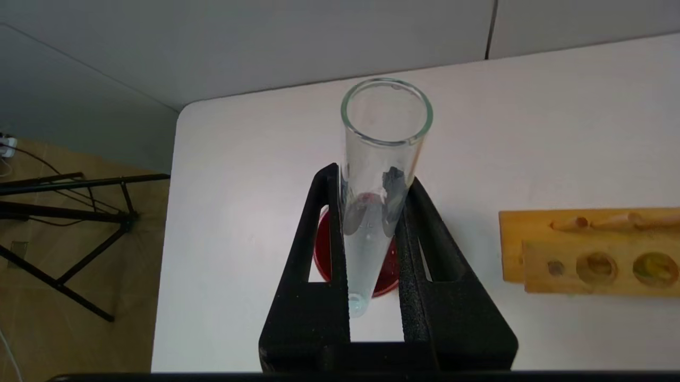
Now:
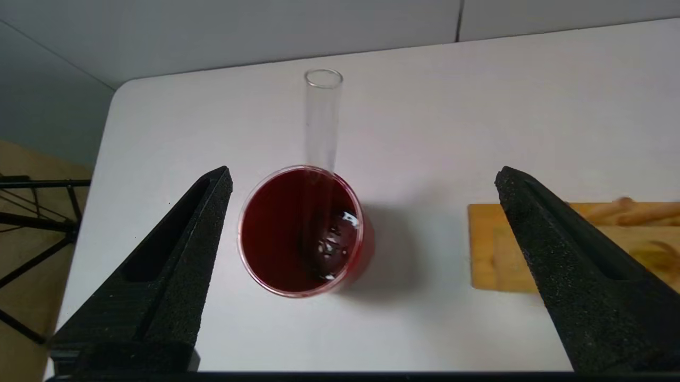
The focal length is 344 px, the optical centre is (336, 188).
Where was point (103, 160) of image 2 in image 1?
[175, 176]
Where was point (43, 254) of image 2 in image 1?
[104, 244]
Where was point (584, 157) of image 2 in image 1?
[605, 164]
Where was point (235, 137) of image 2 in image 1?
[289, 152]
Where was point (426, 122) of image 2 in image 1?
[459, 135]
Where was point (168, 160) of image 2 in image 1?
[232, 175]
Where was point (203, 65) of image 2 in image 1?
[255, 88]
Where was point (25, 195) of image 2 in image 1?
[81, 191]
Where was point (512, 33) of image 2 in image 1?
[539, 48]
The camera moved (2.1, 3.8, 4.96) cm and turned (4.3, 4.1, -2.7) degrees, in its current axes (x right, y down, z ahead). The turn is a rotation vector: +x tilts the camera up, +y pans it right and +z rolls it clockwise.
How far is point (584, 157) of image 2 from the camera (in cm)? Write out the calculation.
In image 1: (605, 164)
Lens distortion: small
With the camera's turn undone = (605, 164) rotated by (-4.3, -4.1, 2.7) degrees = (567, 202)
Shift in y = 202 - 157 = 45 px
Pixels from centre = 202 - 188 = 14 px
Depth = (focal length · move down - pixels from centre · move ahead) / shift = (344 · 3.8 - 14 · 4.96) / 45 = (1307.2 - 69.44) / 45 = 1237.76 / 45 = 27.5 cm
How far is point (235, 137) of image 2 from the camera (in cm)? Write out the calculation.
In image 1: (289, 152)
Lens distortion: small
With the camera's turn undone = (289, 152) rotated by (-4.3, -4.1, 2.7) degrees = (265, 175)
Shift in y = 175 - 137 = 38 px
Pixels from centre = 175 - 188 = -13 px
Depth = (focal length · move down - pixels from centre · move ahead) / shift = (344 · 3.8 - (-13) · 4.96) / 38 = (1307.2 - (-64.48)) / 38 = 1371.68 / 38 = 36.1 cm
